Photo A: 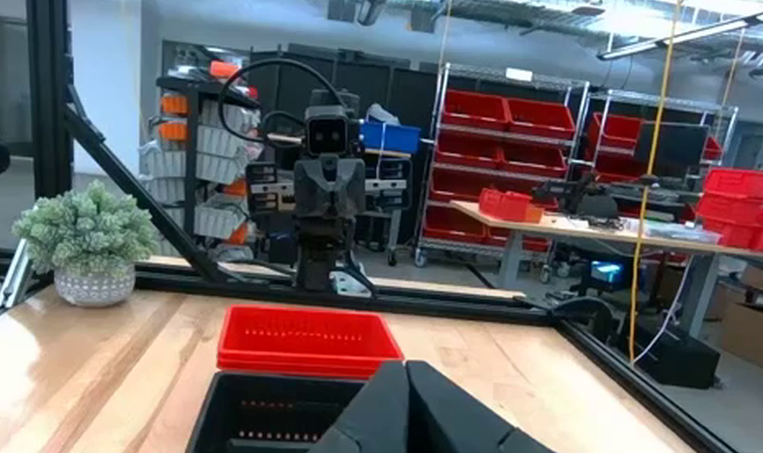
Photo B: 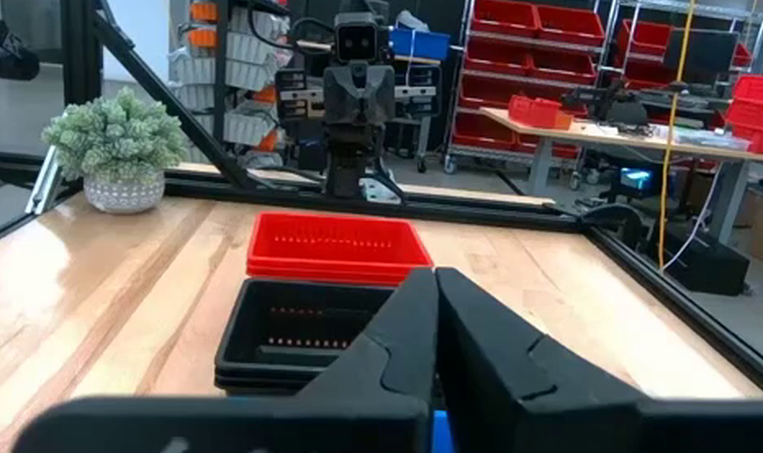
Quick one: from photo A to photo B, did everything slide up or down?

up

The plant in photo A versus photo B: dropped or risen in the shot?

dropped

